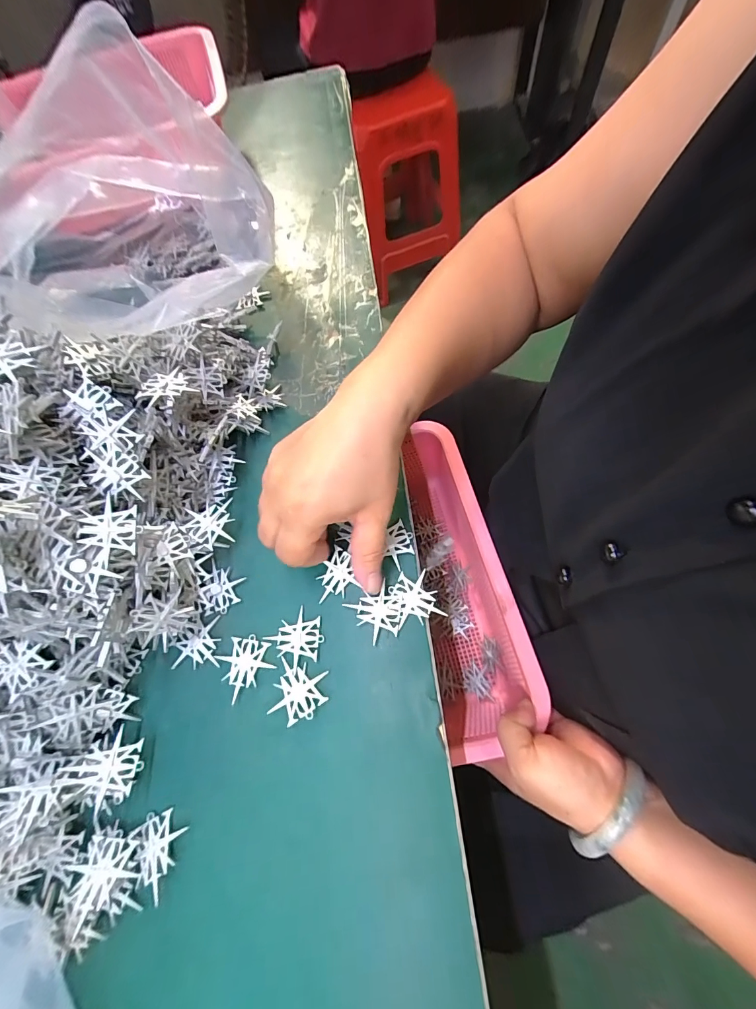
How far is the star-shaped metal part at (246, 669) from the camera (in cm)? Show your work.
Endpoints: (222, 680), (268, 642)
Real size: about 4.0 cm
Size in pixels = sqrt((268 - 222)^2 + (680 - 642)^2) = 60 px
Focal length: about 380 px
Distance = focal length * real size / size in pixels = 380 * 4.0 / 60 = 25.3 cm
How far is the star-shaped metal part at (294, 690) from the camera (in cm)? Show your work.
Endpoints: (305, 666), (288, 728)
Real size: about 4.1 cm
Size in pixels = sqrt((305 - 288)^2 + (728 - 666)^2) = 64 px
Distance = focal length * real size / size in pixels = 380 * 4.1 / 64 = 24.3 cm
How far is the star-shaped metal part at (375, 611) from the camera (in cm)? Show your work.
Endpoints: (346, 607), (391, 587)
Real size: about 3.3 cm
Size in pixels = sqrt((391 - 346)^2 + (607 - 587)^2) = 49 px
Distance = focal length * real size / size in pixels = 380 * 3.3 / 49 = 25.6 cm
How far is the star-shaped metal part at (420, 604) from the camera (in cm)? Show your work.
Endpoints: (423, 571), (399, 629)
Real size: about 4.2 cm
Size in pixels = sqrt((423 - 399)^2 + (629 - 571)^2) = 63 px
Distance = focal length * real size / size in pixels = 380 * 4.2 / 63 = 25.3 cm
